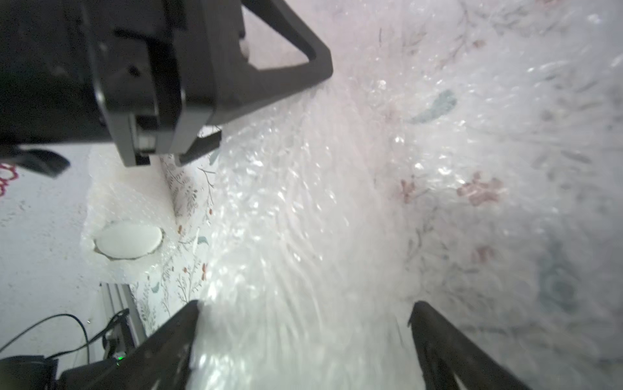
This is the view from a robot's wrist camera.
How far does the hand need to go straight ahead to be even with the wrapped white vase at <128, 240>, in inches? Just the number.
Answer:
6.1
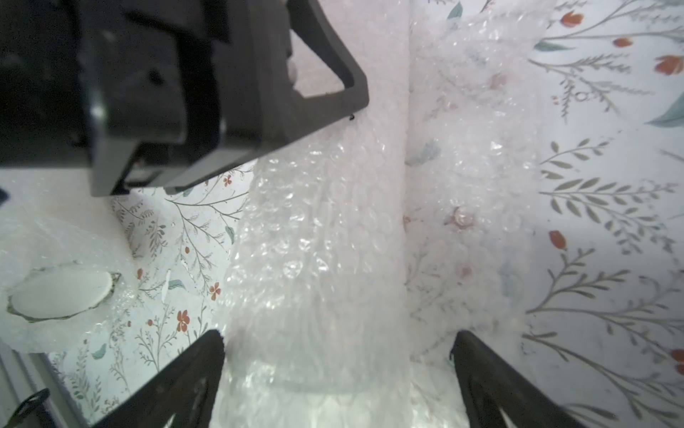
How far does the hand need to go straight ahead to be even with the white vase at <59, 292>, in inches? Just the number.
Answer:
4.5
